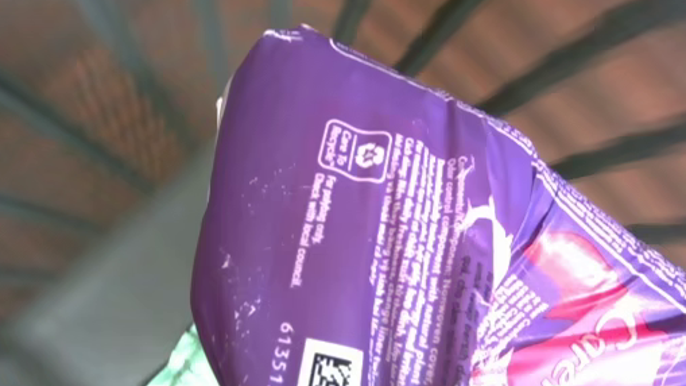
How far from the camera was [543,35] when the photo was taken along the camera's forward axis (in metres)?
0.376

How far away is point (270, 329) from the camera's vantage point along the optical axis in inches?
2.78

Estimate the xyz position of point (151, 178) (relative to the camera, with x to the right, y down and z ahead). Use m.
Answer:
(-0.116, -0.009, 0.264)

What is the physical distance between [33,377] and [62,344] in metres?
0.024

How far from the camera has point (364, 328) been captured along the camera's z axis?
0.073 meters

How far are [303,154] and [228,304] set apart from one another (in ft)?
0.096

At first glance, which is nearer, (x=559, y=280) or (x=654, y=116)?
(x=559, y=280)

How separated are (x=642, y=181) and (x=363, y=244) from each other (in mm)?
392

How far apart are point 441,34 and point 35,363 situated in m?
0.364

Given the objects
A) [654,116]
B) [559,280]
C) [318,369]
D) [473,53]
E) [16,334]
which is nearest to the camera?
[318,369]

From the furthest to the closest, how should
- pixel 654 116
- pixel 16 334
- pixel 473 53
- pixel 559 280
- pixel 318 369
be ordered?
pixel 654 116
pixel 473 53
pixel 16 334
pixel 559 280
pixel 318 369

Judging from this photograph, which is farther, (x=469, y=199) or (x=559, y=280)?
(x=559, y=280)

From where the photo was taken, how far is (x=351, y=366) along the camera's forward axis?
0.070 metres

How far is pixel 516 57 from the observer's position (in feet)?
1.211

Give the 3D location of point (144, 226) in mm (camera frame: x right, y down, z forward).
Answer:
(-125, 21, 274)

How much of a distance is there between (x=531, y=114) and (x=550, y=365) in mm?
300

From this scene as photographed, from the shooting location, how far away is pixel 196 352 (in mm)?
267

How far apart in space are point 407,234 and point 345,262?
12 millimetres

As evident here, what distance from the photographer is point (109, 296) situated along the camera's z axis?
26.5 centimetres

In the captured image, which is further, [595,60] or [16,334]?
[595,60]

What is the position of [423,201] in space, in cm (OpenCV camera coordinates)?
(1.5, 0.2, 8.0)

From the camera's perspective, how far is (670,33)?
1.312 feet

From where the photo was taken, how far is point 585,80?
378 mm
